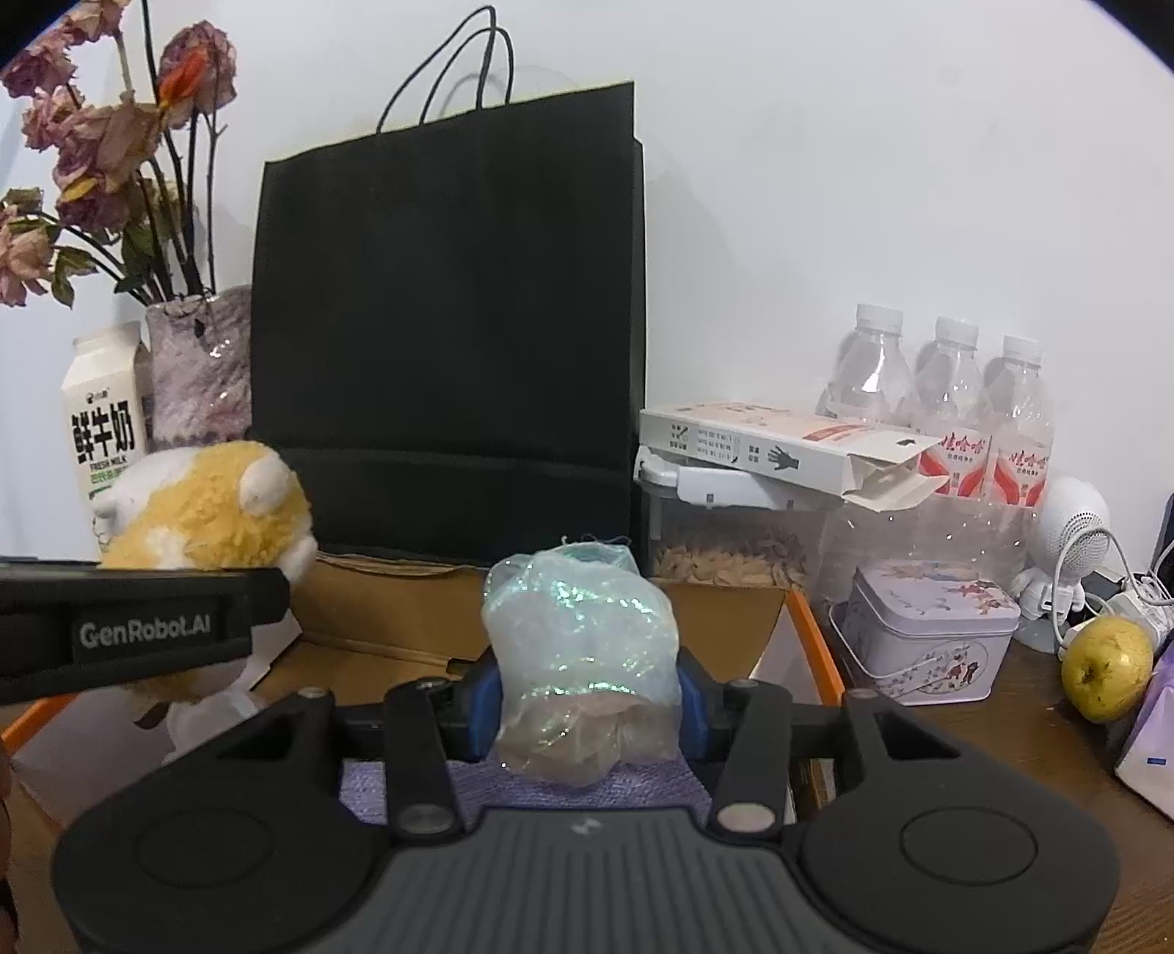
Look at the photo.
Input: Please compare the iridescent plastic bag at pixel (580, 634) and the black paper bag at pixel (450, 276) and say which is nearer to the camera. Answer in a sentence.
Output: Depth-wise, of the iridescent plastic bag at pixel (580, 634) and the black paper bag at pixel (450, 276), the nearer is the iridescent plastic bag.
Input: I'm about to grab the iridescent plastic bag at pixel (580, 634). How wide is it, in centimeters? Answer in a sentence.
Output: The iridescent plastic bag at pixel (580, 634) is approximately 4.0 centimeters in width.
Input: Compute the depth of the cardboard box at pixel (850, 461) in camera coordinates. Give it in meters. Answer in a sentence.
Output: The camera sees the cardboard box at pixel (850, 461) at a depth of 0.223 meters.
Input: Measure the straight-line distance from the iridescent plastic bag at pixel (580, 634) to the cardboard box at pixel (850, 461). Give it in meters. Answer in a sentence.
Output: Taking depth into account, the iridescent plastic bag at pixel (580, 634) and the cardboard box at pixel (850, 461) are 0.165 meters apart.
